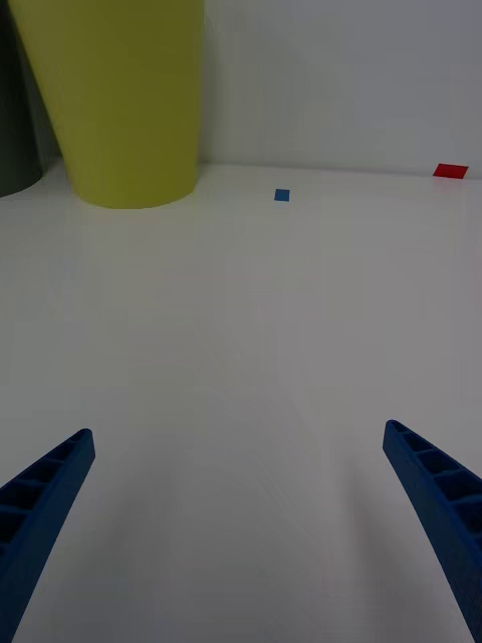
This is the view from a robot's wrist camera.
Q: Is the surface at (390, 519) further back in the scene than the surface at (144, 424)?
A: No
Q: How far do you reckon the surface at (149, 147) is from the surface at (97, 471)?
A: Roughly 34.6 centimetres
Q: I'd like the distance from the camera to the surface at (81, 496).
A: Roughly 20.3 centimetres
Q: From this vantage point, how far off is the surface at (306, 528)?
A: Roughly 19.4 centimetres
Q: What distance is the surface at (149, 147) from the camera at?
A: Roughly 42.6 centimetres
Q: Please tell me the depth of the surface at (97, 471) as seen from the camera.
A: Roughly 21.3 centimetres
